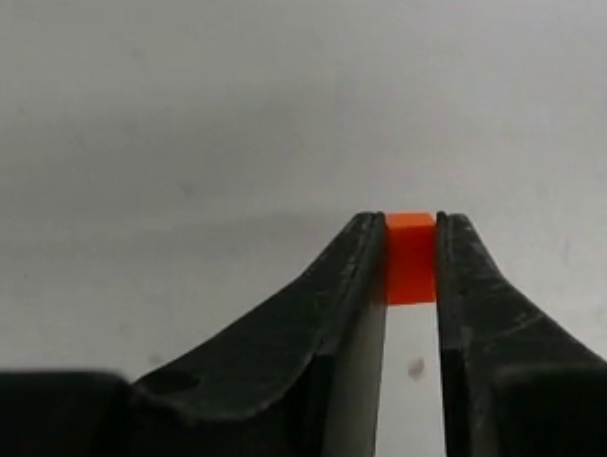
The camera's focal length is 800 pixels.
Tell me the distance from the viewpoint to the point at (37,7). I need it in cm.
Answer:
20cm
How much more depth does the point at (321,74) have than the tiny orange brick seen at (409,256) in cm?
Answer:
6cm
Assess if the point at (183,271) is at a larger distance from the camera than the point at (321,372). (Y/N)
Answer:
Y
